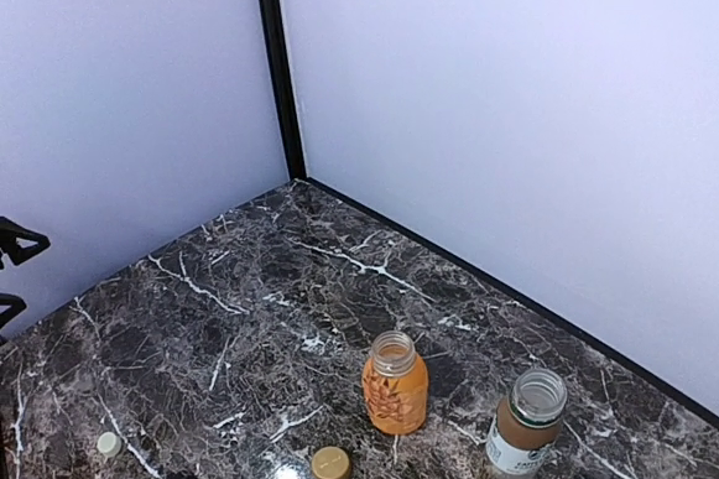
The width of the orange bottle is 6.1 centimetres.
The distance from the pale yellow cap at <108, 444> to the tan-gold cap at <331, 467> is 27.6 centimetres.
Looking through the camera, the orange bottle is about 36.9 centimetres away.
